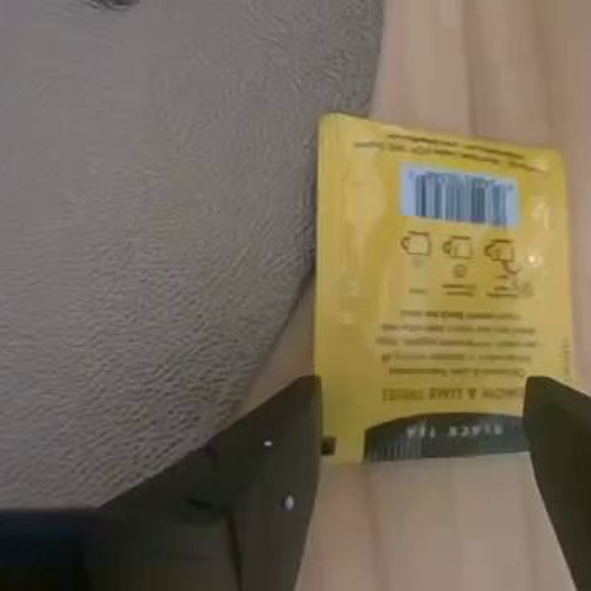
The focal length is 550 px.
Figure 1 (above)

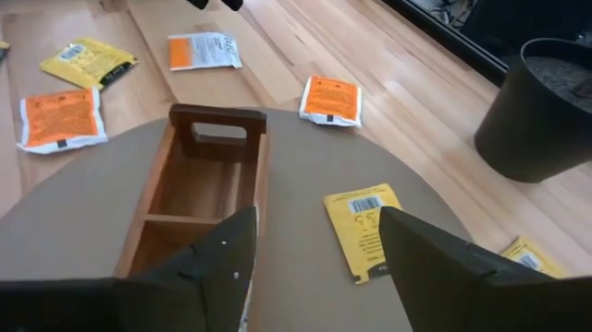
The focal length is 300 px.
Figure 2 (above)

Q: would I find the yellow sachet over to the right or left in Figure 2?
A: left
